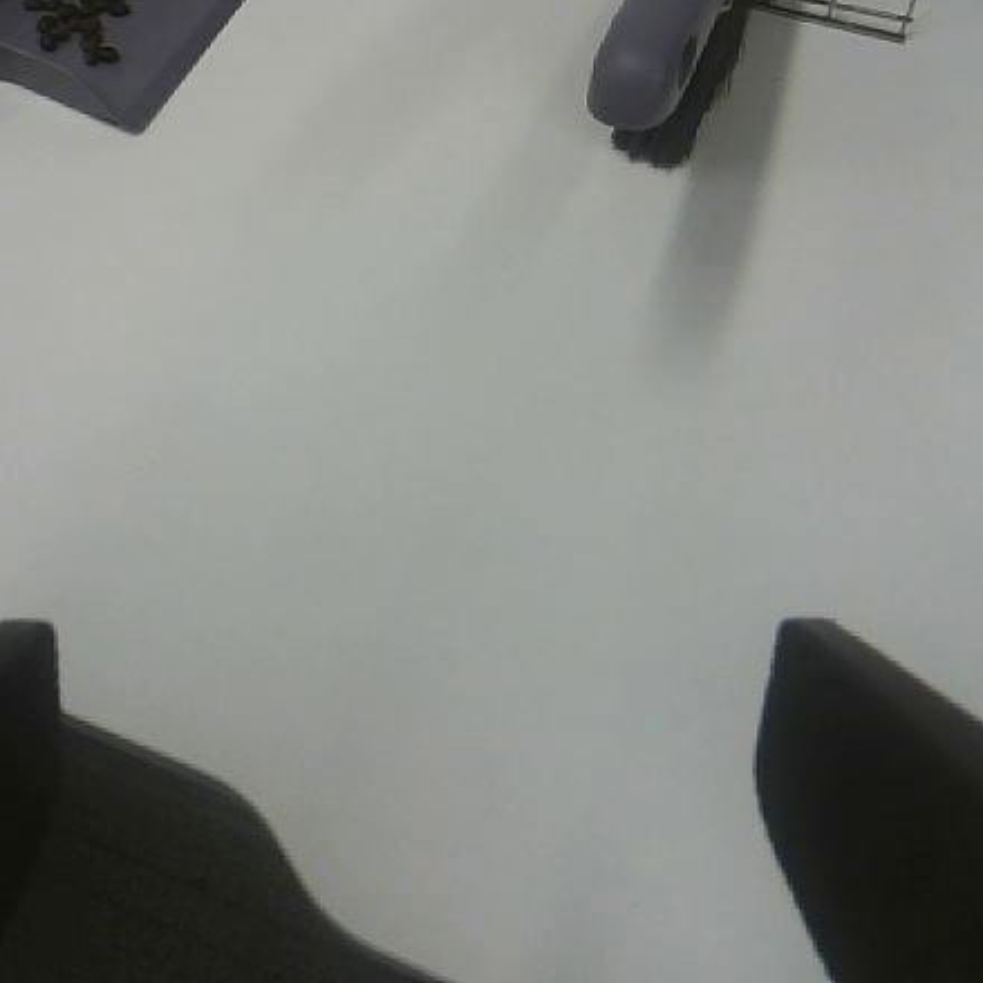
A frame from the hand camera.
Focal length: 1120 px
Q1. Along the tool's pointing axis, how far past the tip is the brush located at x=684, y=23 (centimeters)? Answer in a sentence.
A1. Measured along the approach axis, the fingertips are short of the brush located at x=684, y=23 by 27.2 centimeters.

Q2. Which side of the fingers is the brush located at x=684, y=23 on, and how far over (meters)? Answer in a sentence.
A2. In the left-right direction, the brush located at x=684, y=23 is displaced from the claw by 0.091 meters to the right.

